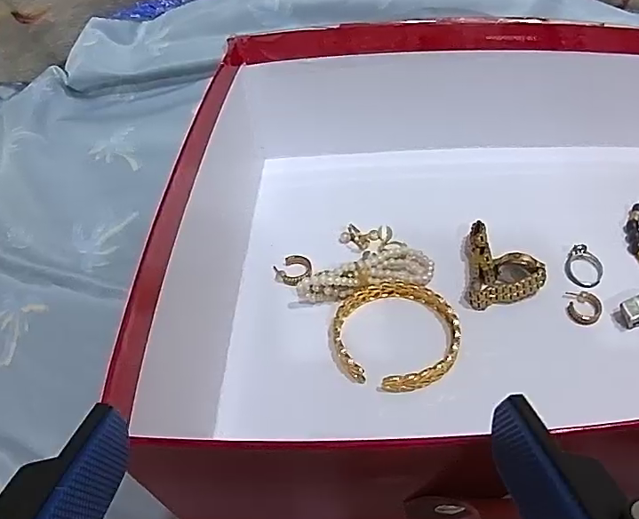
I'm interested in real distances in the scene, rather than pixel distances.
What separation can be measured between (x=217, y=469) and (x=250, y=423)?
3.66 inches

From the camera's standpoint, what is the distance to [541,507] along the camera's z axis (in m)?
0.08

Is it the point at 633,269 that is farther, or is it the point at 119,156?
the point at 119,156

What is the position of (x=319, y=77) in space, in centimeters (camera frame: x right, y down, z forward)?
(0.0, -10.8, 31.3)

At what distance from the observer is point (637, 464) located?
13.1cm

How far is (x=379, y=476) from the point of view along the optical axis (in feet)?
0.44

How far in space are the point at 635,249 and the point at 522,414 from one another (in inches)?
8.58

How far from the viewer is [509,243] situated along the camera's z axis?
284 mm

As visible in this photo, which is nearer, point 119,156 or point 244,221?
point 244,221

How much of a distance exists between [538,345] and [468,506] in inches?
4.76

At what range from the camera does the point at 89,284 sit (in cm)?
30.1

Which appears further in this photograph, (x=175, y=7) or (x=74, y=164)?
(x=175, y=7)

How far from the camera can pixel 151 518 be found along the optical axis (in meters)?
0.20

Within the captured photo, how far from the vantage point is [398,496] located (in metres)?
0.15

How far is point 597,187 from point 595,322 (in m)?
0.10

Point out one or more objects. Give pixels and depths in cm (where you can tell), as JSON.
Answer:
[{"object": "red box", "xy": [163, 246], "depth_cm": 19.3}, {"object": "pearl strand", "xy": [368, 267]}]

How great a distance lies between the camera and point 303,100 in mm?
325

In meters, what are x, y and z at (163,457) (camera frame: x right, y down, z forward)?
(-0.041, 0.052, 0.133)
